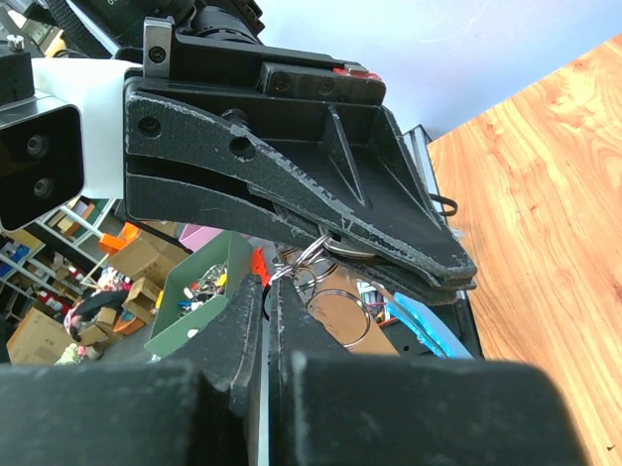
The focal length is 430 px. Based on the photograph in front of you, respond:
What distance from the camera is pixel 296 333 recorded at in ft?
0.299

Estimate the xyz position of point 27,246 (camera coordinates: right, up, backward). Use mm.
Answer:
(-3161, -149, -4414)

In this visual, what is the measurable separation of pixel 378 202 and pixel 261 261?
61.9 centimetres

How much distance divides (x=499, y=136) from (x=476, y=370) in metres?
0.601

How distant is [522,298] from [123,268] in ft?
9.822

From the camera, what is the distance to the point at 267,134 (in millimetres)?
159

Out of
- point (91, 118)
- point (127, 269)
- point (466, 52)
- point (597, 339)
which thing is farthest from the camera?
point (127, 269)

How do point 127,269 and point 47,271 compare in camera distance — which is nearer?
point 127,269

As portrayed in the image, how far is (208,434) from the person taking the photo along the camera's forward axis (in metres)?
0.040

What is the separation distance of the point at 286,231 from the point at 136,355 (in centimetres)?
303.4

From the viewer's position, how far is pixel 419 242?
0.434ft

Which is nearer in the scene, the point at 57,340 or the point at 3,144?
the point at 3,144

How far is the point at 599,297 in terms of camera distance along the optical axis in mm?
368

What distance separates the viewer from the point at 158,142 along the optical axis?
14.0cm

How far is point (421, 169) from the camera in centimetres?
63.4

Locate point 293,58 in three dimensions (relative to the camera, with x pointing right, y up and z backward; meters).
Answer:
(-0.007, 0.067, -0.163)

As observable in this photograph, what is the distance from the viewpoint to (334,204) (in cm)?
13.7

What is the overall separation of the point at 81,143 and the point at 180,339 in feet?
1.907

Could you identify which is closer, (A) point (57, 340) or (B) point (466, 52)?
(B) point (466, 52)

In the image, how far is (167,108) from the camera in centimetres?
13.4

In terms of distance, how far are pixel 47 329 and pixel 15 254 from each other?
1.361 m

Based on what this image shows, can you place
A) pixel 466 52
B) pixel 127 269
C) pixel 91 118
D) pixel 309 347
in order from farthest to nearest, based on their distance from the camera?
1. pixel 127 269
2. pixel 466 52
3. pixel 91 118
4. pixel 309 347

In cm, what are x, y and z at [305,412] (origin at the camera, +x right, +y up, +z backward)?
(-0.1, -1.4, -3.3)
